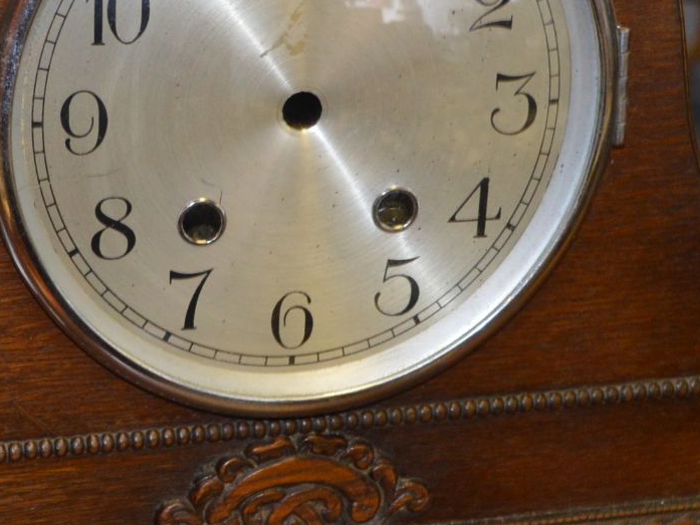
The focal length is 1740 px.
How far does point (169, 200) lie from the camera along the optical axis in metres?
0.88

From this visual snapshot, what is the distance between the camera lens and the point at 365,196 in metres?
0.92

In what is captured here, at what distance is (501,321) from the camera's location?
3.18ft

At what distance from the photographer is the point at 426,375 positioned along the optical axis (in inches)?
38.1

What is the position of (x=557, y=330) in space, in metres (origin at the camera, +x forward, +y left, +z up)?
(0.99, -0.12, -0.04)

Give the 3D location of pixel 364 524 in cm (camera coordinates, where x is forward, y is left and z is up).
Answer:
(99, -1, -15)

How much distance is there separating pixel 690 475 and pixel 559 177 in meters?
0.21

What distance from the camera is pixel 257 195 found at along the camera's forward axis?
0.90m

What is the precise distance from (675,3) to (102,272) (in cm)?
34

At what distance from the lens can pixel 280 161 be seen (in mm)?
894

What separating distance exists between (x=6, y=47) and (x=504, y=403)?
0.35 metres

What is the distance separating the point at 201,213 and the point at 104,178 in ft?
0.18

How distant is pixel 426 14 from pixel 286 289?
0.16m

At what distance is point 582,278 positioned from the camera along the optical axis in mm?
985

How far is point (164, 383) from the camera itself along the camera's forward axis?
2.99ft

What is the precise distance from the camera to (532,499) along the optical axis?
1022 mm

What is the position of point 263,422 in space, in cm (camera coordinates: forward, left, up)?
(95, 5, -9)

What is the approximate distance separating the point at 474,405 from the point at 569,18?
0.72 feet
